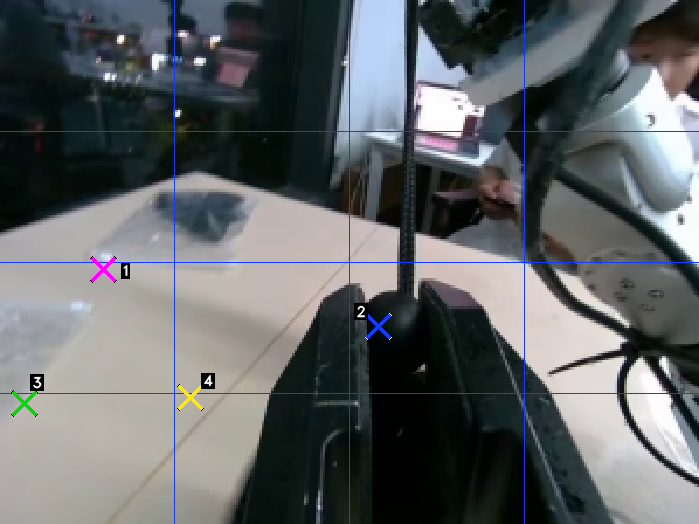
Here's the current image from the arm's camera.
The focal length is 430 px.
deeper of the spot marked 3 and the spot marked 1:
spot marked 1
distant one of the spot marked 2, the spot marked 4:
spot marked 4
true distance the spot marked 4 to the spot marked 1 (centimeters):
23.6
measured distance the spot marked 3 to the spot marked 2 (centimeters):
35.1
